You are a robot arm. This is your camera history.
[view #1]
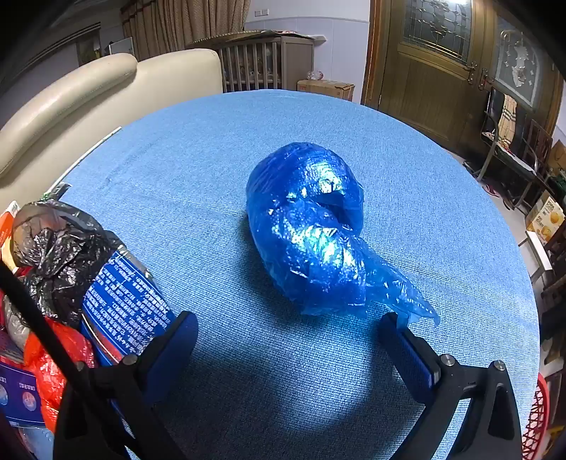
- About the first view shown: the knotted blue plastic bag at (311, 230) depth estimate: 8.3 centimeters.
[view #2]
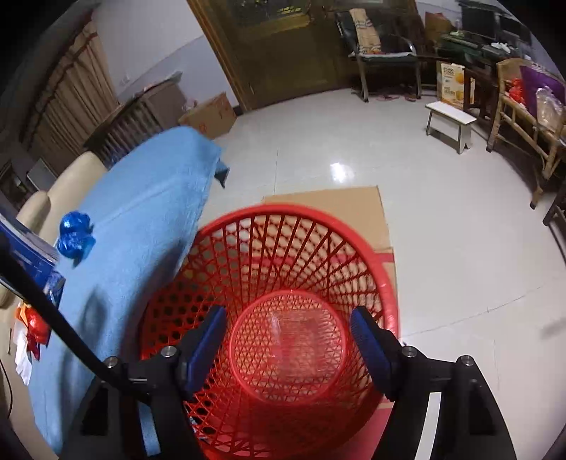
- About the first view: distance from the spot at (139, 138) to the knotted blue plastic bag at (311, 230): 38.4 centimeters.
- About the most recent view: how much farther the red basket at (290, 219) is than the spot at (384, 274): 7.9 centimeters.
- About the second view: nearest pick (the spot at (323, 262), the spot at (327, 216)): The spot at (327, 216).
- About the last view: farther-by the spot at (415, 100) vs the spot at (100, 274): 118.7 centimeters.
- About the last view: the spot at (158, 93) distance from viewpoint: 141.5 centimeters.
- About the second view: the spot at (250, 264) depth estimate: 25.9 centimeters.
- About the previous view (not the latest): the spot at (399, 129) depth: 27.9 centimeters.
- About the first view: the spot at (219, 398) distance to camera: 8.2 centimeters.
